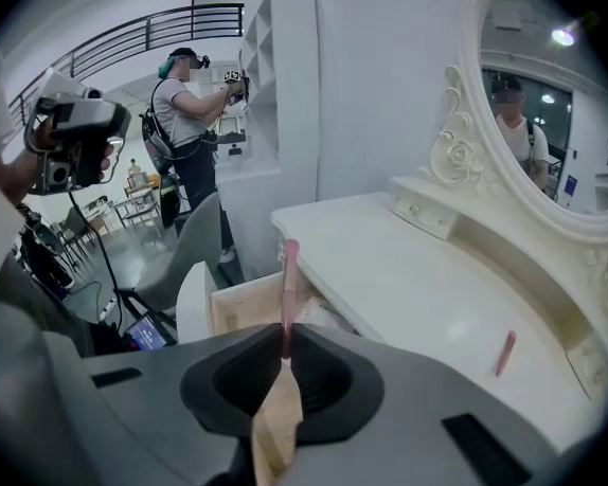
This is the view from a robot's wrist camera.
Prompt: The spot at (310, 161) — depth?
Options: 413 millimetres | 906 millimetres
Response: 906 millimetres

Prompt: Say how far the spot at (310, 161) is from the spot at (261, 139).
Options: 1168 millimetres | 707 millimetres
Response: 707 millimetres

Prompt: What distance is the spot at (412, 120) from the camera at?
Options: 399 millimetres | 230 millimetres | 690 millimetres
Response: 399 millimetres

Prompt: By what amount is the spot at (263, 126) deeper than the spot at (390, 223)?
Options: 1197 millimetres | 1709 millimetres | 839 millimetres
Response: 839 millimetres

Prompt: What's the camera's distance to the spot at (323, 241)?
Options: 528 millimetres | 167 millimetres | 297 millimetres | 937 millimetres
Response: 297 millimetres

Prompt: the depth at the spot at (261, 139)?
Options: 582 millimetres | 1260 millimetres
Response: 1260 millimetres

